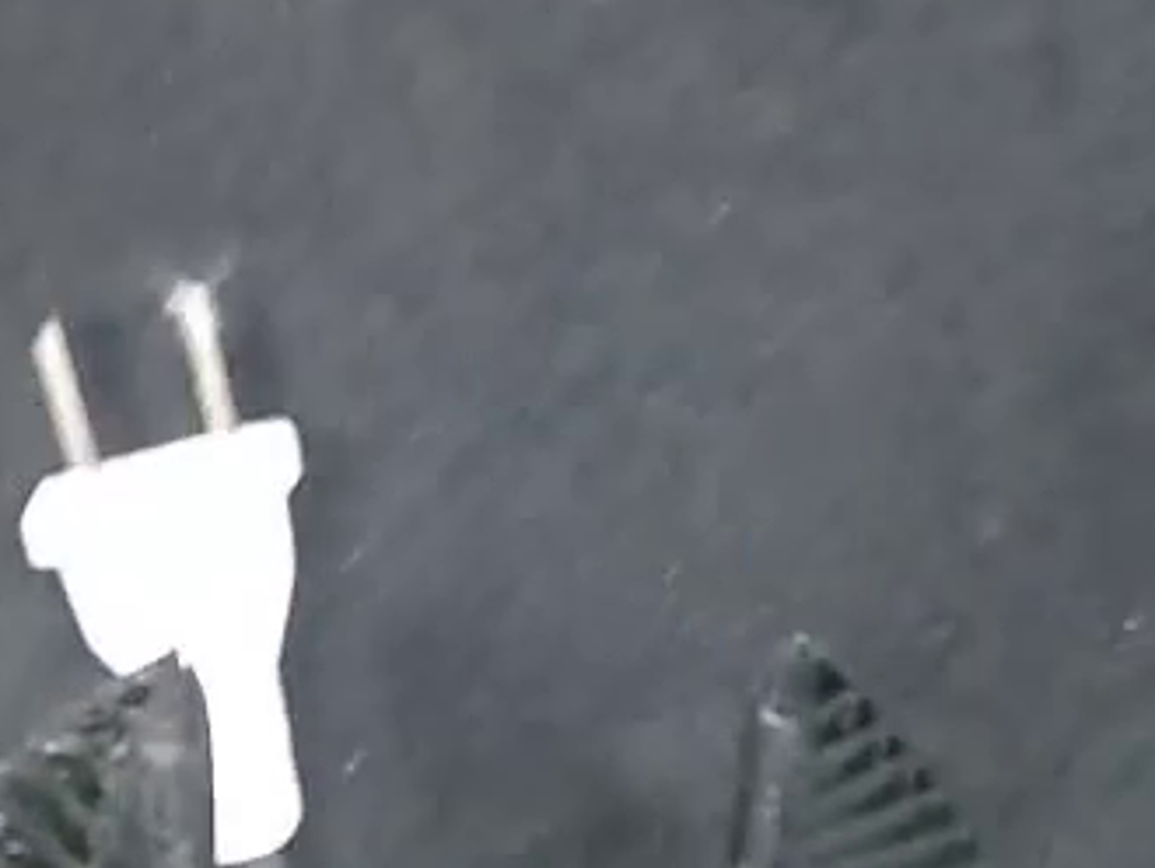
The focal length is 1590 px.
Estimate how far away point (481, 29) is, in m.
0.142
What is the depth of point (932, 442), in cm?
15.7
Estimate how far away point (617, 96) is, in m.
0.145
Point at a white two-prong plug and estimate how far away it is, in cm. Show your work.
Location: (166, 544)
Edges: (61, 575), (292, 573)
Apparent size = sqrt((292 - 61)^2 + (575 - 573)^2) = 231 px
True size: about 2.1 cm
Distance from the camera = focal length * true size / apparent size = 1590 * 2.1 / 231 = 14.5 cm
